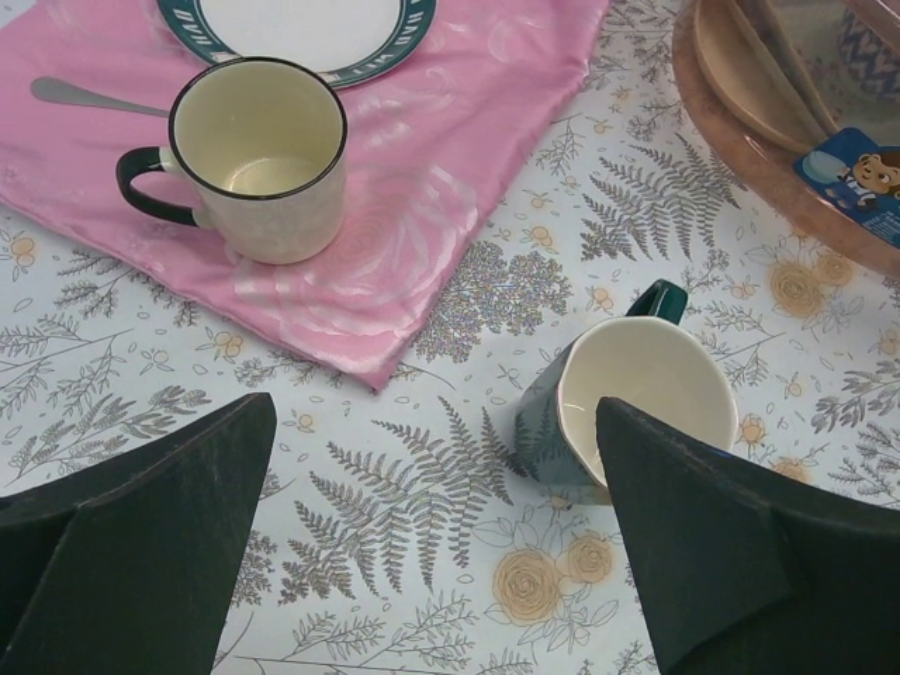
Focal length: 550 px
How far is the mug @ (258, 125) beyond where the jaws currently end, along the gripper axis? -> 22.8 cm.
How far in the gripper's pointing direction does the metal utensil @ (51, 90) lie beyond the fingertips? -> 28.1 cm.
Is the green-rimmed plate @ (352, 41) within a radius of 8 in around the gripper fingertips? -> No.
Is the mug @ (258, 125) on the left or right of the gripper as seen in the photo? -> Left.
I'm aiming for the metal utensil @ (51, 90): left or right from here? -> Left.
